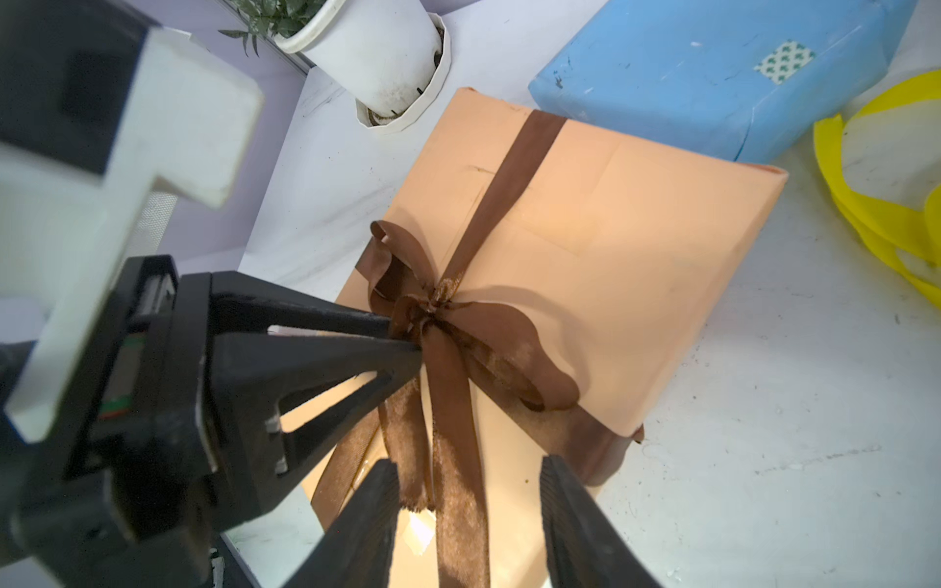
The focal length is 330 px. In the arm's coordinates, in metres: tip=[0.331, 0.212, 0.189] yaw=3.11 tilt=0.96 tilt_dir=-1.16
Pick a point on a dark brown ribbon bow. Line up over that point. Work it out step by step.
Dark brown ribbon bow: pixel (433, 326)
Where the gripper would land: (522, 462)
Gap right in the picture: about -0.035 m
Gap up in the picture: about 0.053 m
Picture right, in the arm's axes = (cos(yaw), sin(yaw)) = (cos(3.11), sin(3.11)) = (-1.000, 0.032)
Picture up, in the arm's axes = (-sin(yaw), cos(yaw)) = (-0.032, -1.000)
Move = gap right * picture right + gap up * picture up = -0.035 * (-1.000, 0.032) + 0.053 * (-0.032, -1.000) = (0.033, -0.054) m
New position = tip + move = (0.331, 0.212) + (0.033, -0.054) = (0.364, 0.158) m
Length of the move = sqrt(0.033^2 + (-0.054)^2) = 0.063 m
Lined up before moving (within 0.02 m)? 0.063 >= 0.02, so no
